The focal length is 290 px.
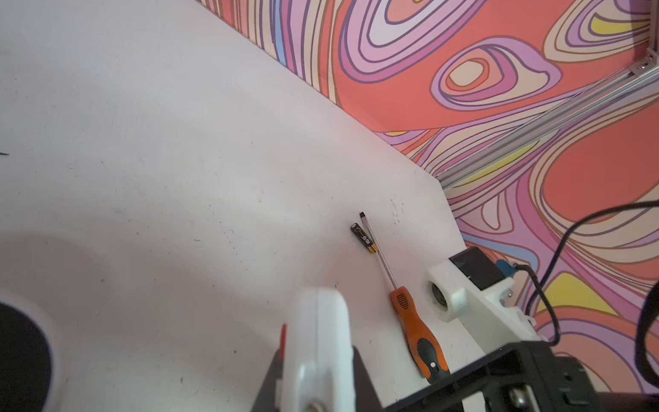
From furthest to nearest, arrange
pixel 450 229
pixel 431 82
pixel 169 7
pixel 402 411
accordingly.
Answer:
1. pixel 450 229
2. pixel 431 82
3. pixel 169 7
4. pixel 402 411

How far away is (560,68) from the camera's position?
1.898 ft

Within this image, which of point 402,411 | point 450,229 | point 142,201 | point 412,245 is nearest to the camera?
point 402,411

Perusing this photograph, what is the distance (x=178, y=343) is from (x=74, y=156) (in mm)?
124

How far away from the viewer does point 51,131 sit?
16.3 centimetres

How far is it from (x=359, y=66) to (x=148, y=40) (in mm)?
331

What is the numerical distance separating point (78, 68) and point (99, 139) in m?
0.055

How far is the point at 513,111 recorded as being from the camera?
65.6 cm

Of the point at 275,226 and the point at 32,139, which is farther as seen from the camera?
the point at 275,226

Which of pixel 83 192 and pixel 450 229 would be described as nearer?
pixel 83 192

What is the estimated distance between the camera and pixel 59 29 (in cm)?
19.3

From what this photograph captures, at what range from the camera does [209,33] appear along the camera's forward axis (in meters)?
0.319

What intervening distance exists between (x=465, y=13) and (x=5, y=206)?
0.565 m

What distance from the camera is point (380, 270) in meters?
0.368

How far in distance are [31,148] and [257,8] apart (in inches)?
12.87

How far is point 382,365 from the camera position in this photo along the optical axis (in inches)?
11.61

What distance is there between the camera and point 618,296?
1.793 feet

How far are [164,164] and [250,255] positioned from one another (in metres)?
0.093

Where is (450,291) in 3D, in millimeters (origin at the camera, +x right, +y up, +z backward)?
(82, -54, -200)

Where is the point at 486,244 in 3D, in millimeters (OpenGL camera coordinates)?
(376, -85, -715)

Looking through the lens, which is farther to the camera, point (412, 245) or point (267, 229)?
point (412, 245)

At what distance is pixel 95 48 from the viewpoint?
20.7 cm

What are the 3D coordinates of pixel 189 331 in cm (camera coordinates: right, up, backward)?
(-8.7, -7.3, -17.4)
